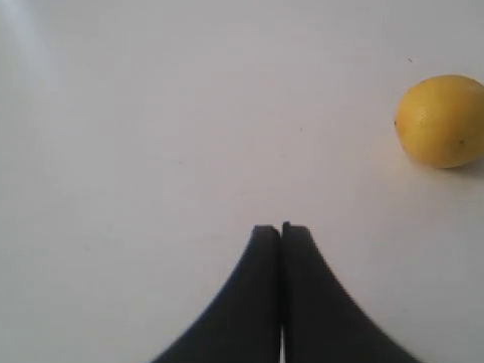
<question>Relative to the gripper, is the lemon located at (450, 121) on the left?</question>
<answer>no</answer>
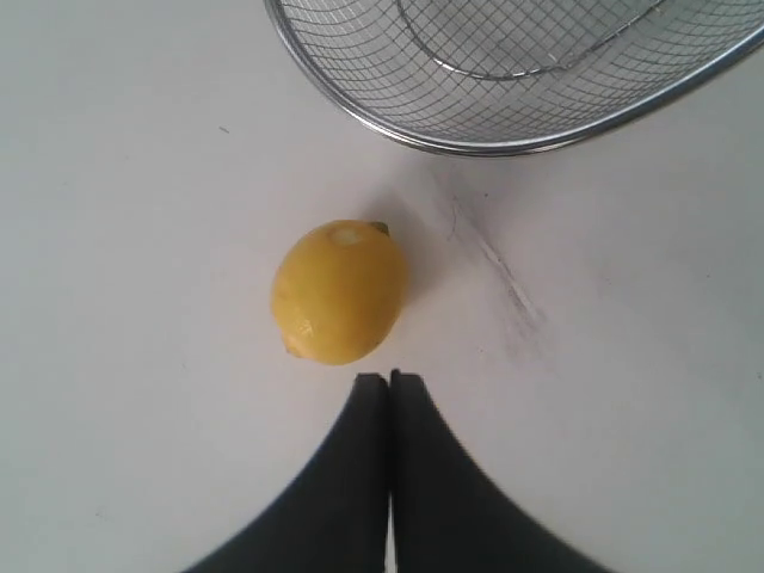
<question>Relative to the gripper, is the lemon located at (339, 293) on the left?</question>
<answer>yes</answer>
